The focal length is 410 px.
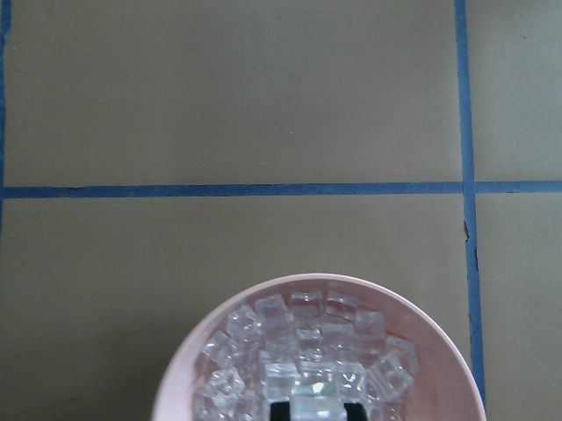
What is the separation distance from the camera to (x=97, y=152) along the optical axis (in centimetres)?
35.1

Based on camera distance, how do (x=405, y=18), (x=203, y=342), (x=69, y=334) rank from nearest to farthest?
1. (x=203, y=342)
2. (x=69, y=334)
3. (x=405, y=18)

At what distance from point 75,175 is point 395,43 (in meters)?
0.304

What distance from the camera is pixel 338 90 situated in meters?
0.358

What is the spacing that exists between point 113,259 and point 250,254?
116 millimetres

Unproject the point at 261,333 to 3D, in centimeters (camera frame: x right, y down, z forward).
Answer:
(-1.5, 8.9, 29.1)

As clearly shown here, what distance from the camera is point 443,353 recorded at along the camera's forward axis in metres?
0.259

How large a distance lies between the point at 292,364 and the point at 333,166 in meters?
0.166

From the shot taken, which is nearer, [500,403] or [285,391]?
[285,391]

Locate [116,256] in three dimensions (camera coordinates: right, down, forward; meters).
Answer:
(-0.140, 0.040, 0.344)

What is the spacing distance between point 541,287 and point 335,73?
0.257 m

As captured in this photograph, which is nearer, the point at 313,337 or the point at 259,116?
the point at 313,337

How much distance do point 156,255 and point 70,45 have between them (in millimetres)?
202

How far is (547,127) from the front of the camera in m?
0.358

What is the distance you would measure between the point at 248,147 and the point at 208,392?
0.196 metres

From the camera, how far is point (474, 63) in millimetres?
361

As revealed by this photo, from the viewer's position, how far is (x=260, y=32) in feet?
1.183

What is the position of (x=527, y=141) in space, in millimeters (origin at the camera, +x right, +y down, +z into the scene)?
(216, -60, 357)

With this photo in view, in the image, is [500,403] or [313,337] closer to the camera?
[313,337]

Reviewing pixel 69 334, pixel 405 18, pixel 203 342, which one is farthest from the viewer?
pixel 405 18

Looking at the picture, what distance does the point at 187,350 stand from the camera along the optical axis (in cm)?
25.1

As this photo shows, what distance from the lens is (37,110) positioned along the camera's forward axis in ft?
1.156

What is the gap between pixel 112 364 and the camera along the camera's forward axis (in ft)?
1.106
